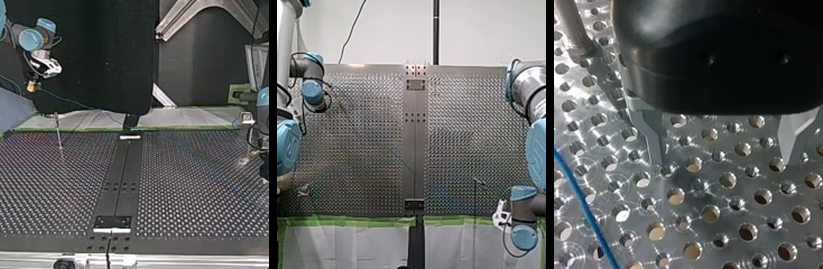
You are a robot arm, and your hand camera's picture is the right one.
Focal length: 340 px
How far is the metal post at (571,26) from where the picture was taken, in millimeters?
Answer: 200 mm
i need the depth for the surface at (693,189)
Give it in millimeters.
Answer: 176 mm
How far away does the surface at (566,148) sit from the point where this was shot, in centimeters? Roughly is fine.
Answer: 19 cm
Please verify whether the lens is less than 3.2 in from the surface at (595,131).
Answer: no
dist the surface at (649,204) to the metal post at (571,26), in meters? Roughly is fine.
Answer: 0.11 m
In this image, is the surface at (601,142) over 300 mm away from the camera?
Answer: no
